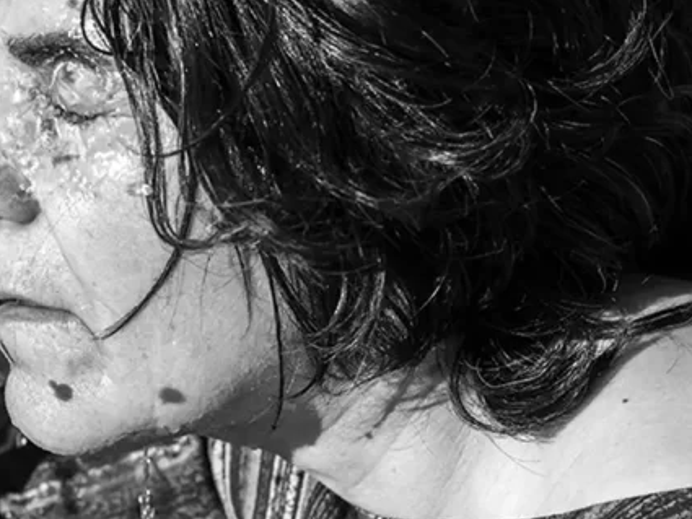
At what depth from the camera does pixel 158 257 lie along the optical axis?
1682 mm

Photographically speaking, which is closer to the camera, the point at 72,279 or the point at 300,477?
the point at 72,279

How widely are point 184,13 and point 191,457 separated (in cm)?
84

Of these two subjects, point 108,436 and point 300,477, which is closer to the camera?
point 108,436

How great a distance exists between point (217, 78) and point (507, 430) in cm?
49

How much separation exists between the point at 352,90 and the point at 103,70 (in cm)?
22

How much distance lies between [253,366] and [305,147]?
0.77ft

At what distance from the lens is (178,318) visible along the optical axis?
1.71 meters

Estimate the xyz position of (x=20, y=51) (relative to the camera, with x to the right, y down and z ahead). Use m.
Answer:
(-0.30, -0.19, 1.69)

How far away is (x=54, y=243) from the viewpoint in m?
1.69

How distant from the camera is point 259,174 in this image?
1660mm

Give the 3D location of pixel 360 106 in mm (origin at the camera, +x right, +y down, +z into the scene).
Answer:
(13, -136, 1664)

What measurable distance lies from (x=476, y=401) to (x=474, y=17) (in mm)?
414

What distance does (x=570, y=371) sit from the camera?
181cm

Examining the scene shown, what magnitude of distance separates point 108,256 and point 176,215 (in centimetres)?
7

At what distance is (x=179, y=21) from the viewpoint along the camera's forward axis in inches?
63.0

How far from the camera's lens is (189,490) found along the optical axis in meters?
2.30

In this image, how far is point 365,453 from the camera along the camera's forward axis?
1.95 m

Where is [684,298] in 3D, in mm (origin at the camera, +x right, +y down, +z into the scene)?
(336, 38, 1889)

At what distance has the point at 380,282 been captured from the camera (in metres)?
1.76

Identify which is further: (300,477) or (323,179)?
(300,477)
